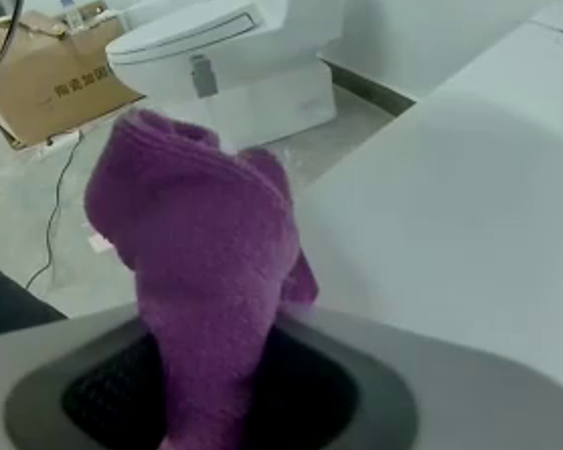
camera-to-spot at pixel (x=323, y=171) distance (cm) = 90.5
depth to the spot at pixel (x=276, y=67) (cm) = 81.1
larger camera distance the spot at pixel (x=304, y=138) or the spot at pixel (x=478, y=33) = spot at pixel (x=304, y=138)
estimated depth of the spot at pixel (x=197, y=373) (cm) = 8.0
